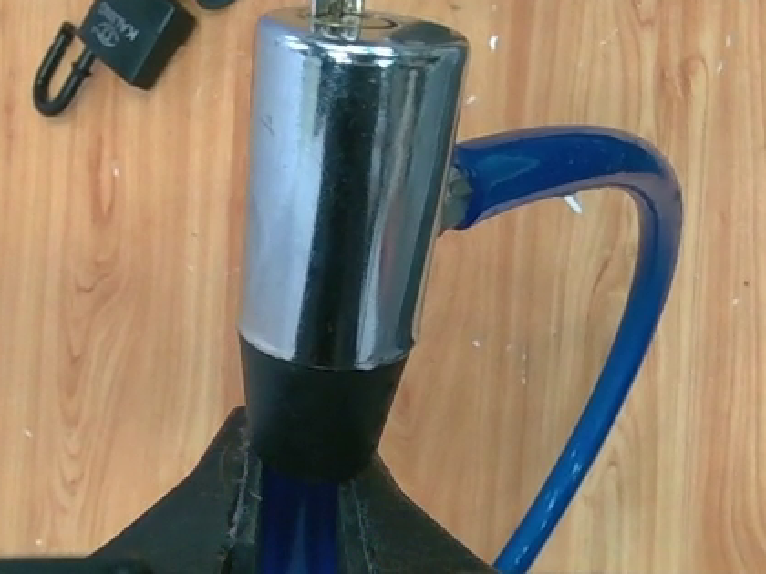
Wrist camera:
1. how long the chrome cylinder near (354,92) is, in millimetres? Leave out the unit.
39
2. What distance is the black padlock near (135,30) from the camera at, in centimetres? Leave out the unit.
41.3
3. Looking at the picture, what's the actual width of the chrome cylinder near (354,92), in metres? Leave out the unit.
0.022
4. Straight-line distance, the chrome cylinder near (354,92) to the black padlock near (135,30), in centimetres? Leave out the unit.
37.1
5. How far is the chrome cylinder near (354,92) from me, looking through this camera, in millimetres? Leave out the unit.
81
